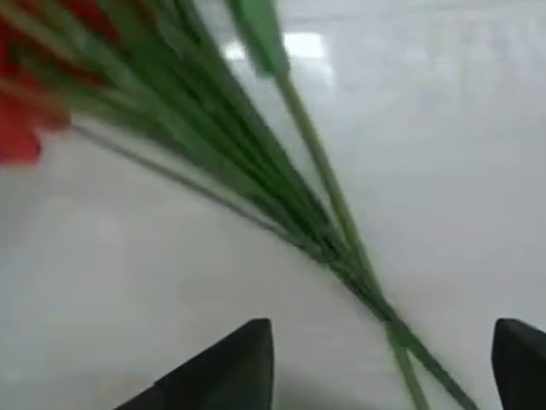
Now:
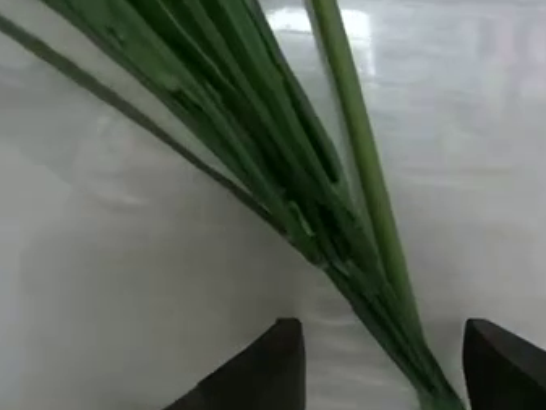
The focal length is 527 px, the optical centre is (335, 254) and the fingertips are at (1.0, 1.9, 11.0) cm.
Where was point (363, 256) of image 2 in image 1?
[345, 257]
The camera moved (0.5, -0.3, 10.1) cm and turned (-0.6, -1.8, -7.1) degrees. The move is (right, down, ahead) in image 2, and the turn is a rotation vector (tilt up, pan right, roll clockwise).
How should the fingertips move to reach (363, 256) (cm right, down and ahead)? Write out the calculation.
In image 1: (345, 257)
Lens distortion: small
Corrected for the turn = (345, 257) rotated by (0.6, 1.8, 7.1) degrees = (361, 254)
Disparity in x = 361 - 363 = -2 px, too small to triangulate
Estimated depth ~ 10.3 cm
Right of the camera = (x - centre x) * depth / focal length = (363 - 335) * 10.3 / 527 = 0.5 cm
Down from the camera = (y - centre y) * depth / focal length = (256 - 254) * 10.3 / 527 = 0.0 cm
Offset = (right, down, depth) - fingertips = (0.5, 0.0, 10.3) - (1.0, 1.9, 11.0) = (-0.5, -1.9, -0.7) cm
If I closed now, would that point be between the fingertips? no
